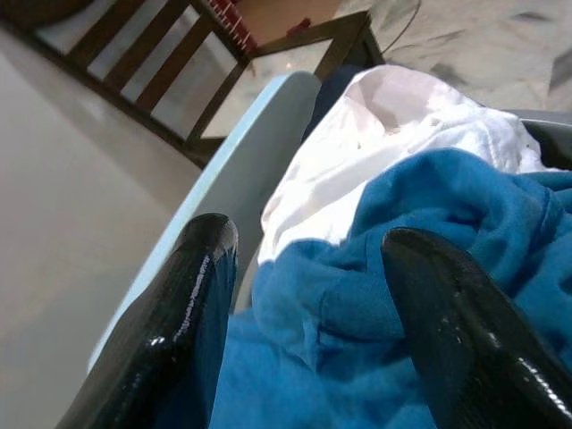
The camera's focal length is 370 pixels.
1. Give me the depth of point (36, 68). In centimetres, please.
77 centimetres
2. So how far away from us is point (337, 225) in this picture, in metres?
0.24 metres
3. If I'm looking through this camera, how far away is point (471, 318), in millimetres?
62 millimetres
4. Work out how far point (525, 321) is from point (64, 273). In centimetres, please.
96 centimetres
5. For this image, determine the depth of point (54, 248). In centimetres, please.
81 centimetres
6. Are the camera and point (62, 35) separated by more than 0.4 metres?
yes
